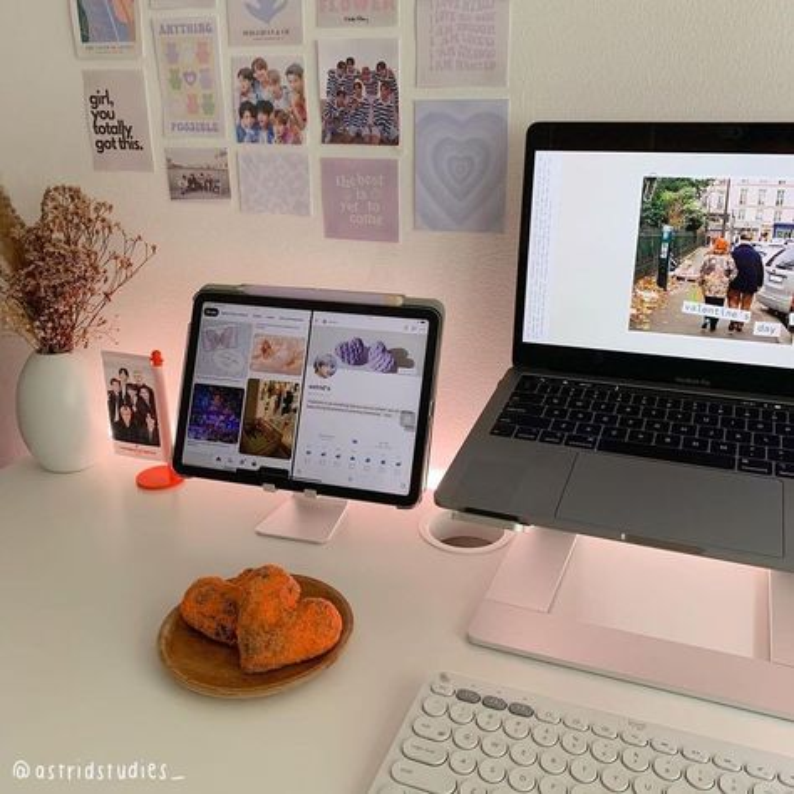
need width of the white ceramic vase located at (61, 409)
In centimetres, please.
roughly 9.1 centimetres
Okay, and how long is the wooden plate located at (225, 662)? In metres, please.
roughly 0.153 metres
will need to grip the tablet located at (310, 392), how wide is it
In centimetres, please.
roughly 24.1 centimetres
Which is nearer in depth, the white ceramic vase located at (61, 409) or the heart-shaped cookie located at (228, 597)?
the heart-shaped cookie
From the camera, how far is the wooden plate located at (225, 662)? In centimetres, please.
roughly 107.9 centimetres
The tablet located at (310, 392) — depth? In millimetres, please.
roughly 1288 millimetres
